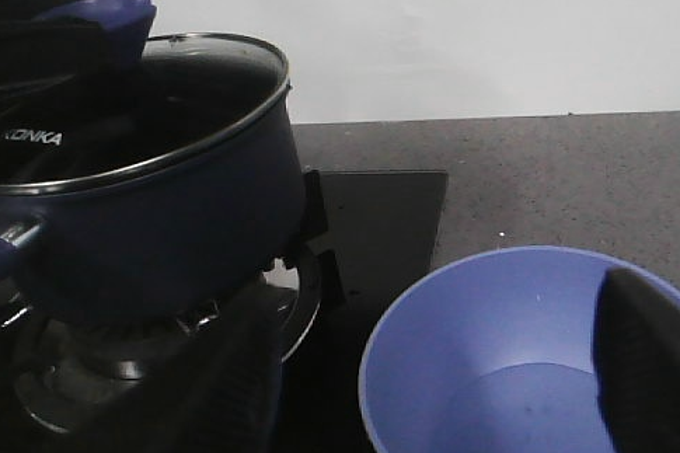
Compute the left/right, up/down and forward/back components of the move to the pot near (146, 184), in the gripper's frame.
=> left: 5.0 inches, down: 2.1 inches, forward: 7.1 inches
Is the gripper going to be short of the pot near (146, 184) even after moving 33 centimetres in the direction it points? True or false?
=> false
